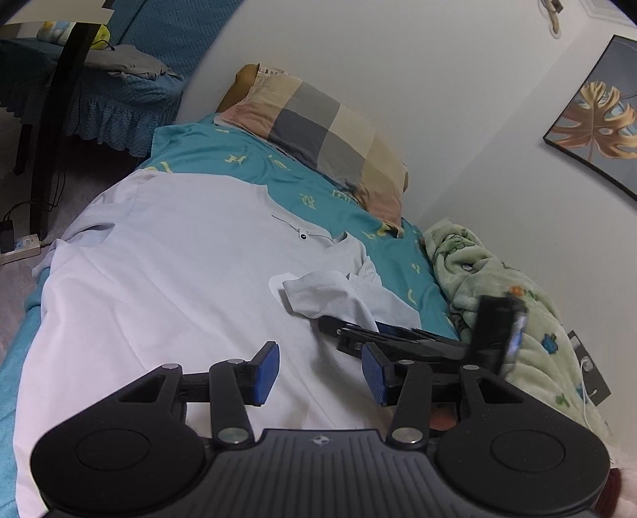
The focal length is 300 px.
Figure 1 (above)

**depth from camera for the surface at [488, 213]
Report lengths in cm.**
approx. 115.4 cm

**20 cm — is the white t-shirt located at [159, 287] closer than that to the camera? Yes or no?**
no

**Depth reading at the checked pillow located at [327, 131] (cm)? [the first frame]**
approx. 90.0 cm

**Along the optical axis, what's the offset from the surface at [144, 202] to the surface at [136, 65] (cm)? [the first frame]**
approx. 23.3 cm

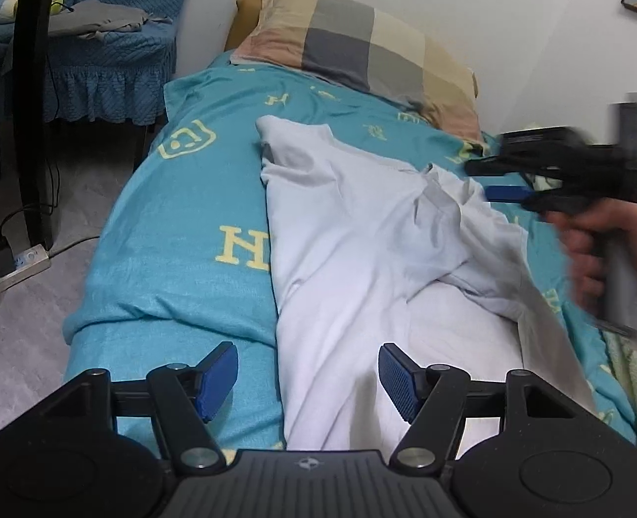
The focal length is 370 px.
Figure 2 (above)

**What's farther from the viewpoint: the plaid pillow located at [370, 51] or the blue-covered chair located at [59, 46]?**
the plaid pillow

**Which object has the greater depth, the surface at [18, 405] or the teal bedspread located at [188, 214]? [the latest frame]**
the surface at [18, 405]

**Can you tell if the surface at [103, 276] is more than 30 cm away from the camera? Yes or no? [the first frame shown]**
no

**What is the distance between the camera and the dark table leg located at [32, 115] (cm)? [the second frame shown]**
approx. 47.2 cm

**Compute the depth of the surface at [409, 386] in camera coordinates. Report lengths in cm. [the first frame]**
approx. 8.3 cm

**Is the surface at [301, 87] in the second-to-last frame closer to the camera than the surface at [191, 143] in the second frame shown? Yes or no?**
no

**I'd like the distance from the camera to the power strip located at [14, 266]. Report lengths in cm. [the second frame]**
approx. 57.0 cm

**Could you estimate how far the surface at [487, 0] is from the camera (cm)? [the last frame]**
approx. 99.9 cm

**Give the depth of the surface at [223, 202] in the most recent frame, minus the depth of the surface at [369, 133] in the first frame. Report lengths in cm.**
-68.5 cm

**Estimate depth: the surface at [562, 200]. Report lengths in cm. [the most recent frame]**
approx. 24.0 cm

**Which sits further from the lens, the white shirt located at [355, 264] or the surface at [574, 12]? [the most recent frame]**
the surface at [574, 12]

